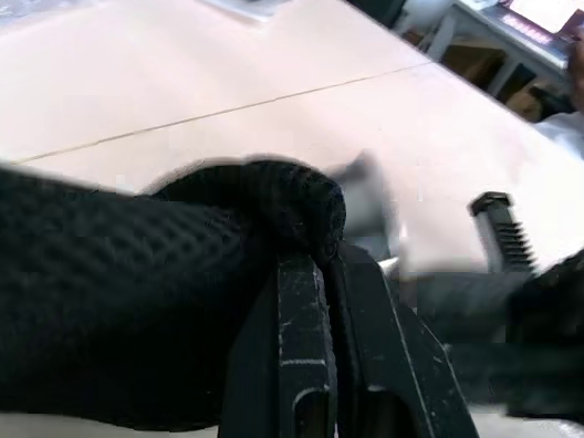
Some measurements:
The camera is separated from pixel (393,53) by 603mm.
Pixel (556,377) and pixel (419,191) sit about 267mm from each other.
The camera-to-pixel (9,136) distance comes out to 238mm.
